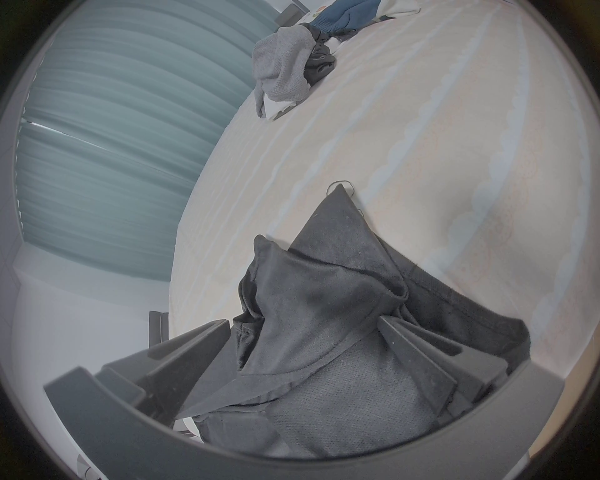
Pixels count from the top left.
1. What's farther from the viewpoint: the spot at (270, 340) or the spot at (304, 134)?
spot at (304, 134)
2. Can you tell how far the spot at (353, 160) is from the camera? Use mm. Leave out the unit.
146
3. What's the depth of the spot at (198, 248) in this frame? Use mm. Leave out the unit.
458
4. Could you estimate how far the spot at (368, 157) is from the camera? Use mm. Leave out the unit.
135
5. I want to know how far the spot at (368, 157) is from the spot at (384, 150). Use mm. Leave out the unit.
17
